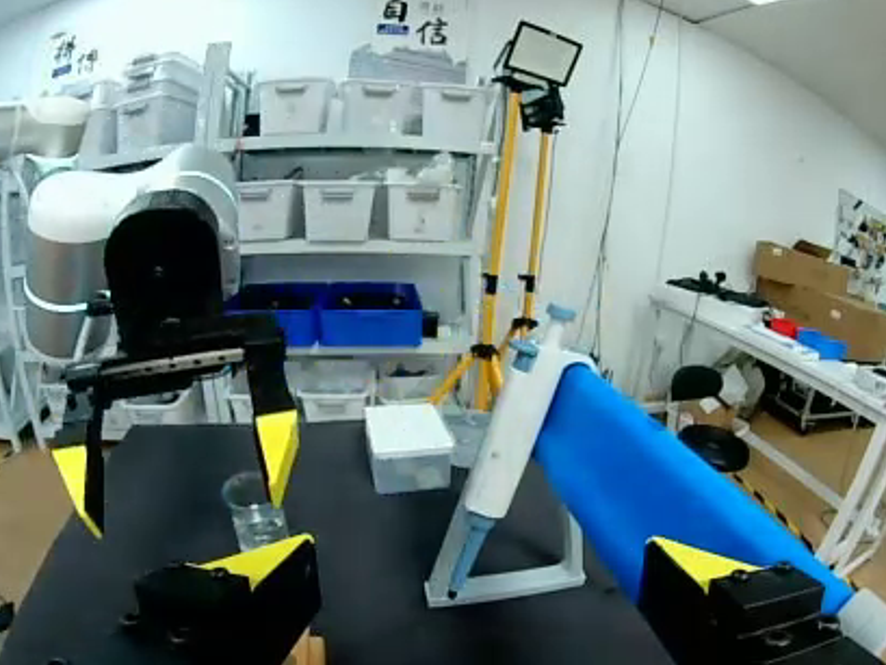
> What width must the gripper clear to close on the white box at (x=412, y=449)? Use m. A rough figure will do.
Best guess: 0.11 meters.
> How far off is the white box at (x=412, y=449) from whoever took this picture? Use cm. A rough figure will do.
The camera is 56 centimeters from the white box at (x=412, y=449).
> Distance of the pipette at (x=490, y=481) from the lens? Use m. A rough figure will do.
It's roughly 0.29 meters from the lens.
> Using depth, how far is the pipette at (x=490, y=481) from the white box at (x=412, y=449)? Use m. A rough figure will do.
Roughly 0.29 meters in a straight line.
